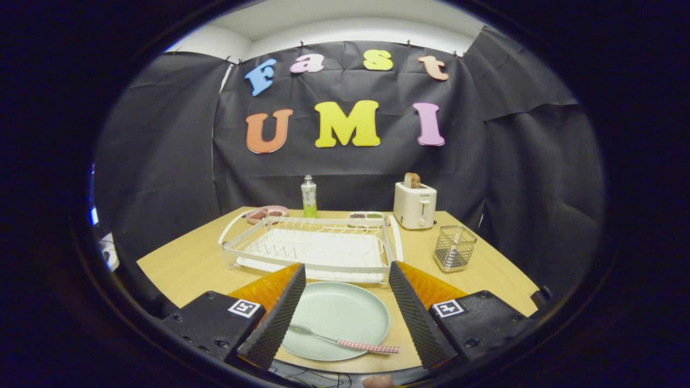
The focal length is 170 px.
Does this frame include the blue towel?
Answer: No.
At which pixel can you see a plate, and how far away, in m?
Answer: [345, 312], 0.222 m
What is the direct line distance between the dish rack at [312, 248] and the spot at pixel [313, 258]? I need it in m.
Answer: Approx. 0.058 m.
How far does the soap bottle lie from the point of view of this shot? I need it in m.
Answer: Approx. 0.650 m.
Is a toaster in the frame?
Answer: Yes.
